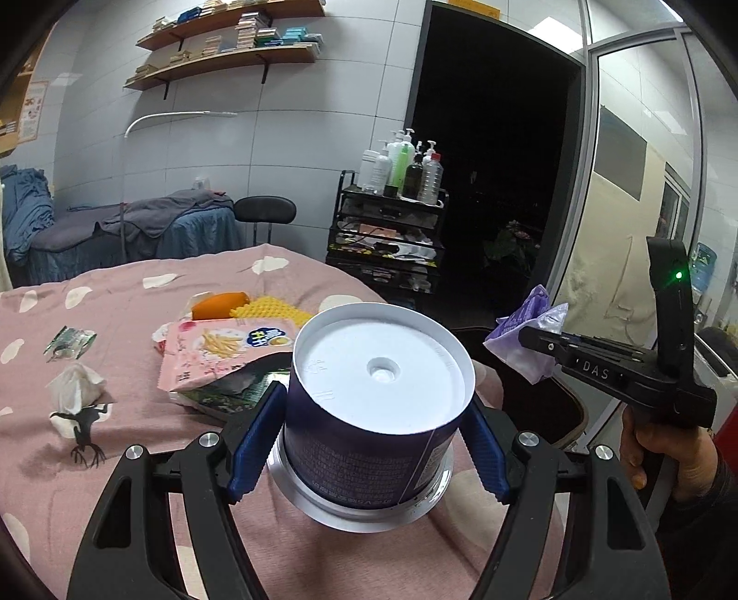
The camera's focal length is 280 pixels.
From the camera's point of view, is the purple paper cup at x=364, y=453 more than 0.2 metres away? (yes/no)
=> No.
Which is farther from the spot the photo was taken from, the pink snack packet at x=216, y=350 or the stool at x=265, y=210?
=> The stool is further away.
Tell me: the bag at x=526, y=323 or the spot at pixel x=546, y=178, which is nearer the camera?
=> the bag at x=526, y=323
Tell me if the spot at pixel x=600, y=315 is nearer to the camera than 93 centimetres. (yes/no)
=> No.
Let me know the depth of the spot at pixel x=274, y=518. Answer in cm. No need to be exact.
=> It's 12 centimetres away.
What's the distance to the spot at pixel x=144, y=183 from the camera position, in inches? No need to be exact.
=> Estimated at 48 inches.
